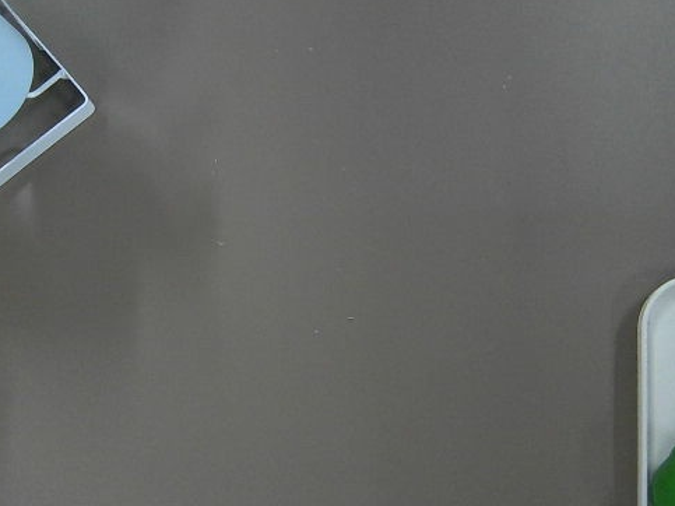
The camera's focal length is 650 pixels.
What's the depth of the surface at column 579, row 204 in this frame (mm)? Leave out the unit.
410
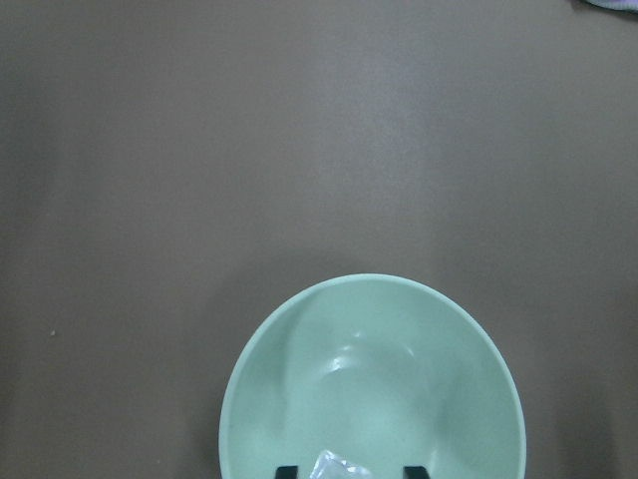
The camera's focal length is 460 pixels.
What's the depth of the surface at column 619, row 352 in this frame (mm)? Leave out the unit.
294
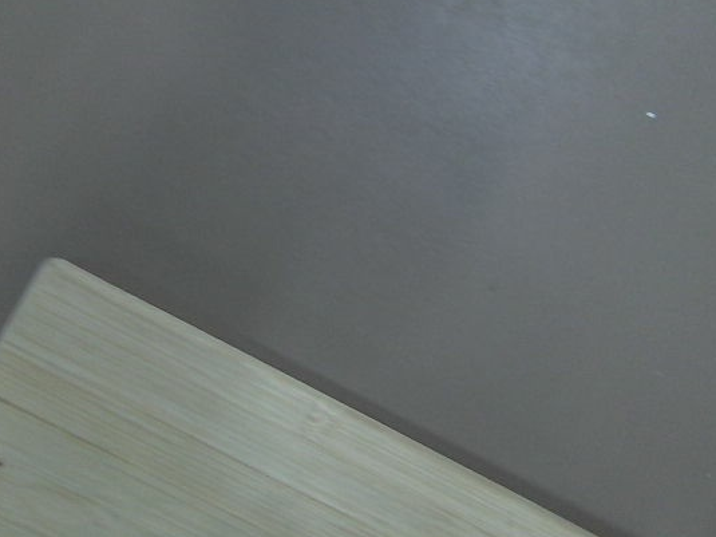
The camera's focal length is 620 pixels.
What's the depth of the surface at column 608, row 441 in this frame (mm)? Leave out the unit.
327
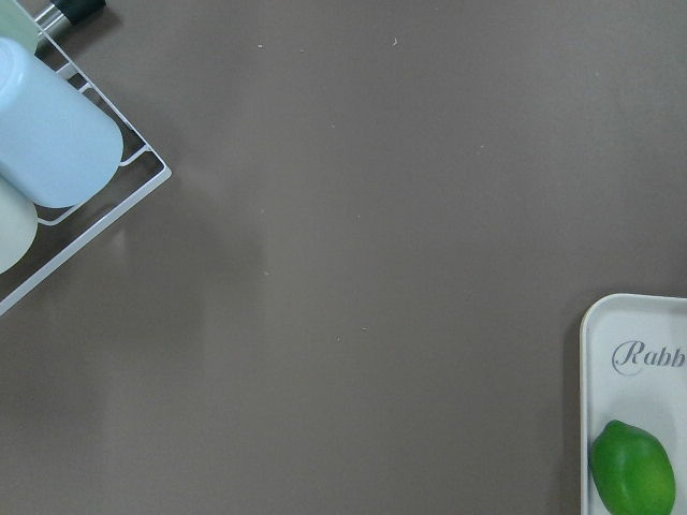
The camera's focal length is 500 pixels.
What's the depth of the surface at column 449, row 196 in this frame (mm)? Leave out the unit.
417
